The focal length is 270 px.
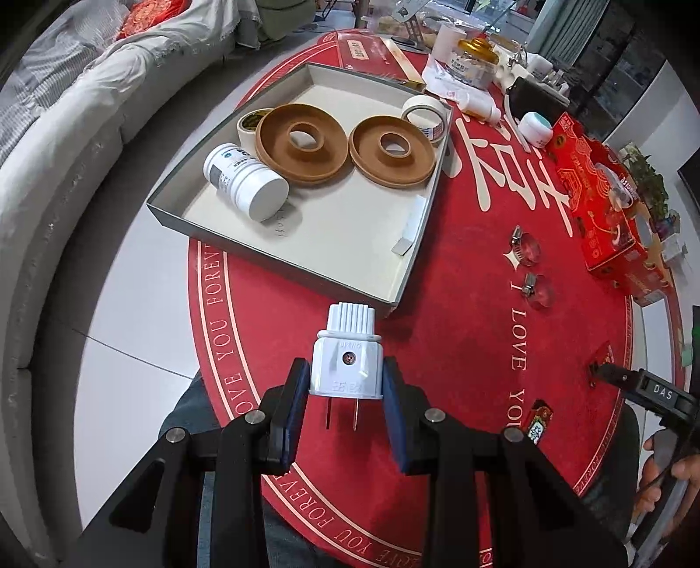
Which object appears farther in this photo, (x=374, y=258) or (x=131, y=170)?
(x=131, y=170)

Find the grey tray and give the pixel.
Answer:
(279, 258)

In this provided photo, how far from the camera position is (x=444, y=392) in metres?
0.177

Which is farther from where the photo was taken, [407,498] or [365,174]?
[365,174]

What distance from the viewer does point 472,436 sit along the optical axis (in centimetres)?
6.7

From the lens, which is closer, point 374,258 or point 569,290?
point 374,258

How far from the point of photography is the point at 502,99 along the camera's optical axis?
373 mm

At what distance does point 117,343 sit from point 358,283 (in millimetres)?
715

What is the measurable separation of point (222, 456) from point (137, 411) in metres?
0.699

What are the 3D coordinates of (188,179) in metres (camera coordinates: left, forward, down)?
(0.136, 0.192, -0.105)

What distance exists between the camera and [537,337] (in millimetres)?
201

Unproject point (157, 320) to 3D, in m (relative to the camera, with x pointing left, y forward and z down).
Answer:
(0.474, 0.568, 0.055)

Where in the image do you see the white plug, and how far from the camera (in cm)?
(347,356), 10.6 cm

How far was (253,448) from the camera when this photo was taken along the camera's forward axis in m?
0.063

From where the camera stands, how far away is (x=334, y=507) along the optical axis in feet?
0.467

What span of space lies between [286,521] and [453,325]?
0.636 ft

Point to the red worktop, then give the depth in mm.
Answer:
[460,341], 191 mm

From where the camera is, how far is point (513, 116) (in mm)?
347

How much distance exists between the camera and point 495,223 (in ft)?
0.776

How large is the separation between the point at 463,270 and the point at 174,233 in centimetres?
74.7
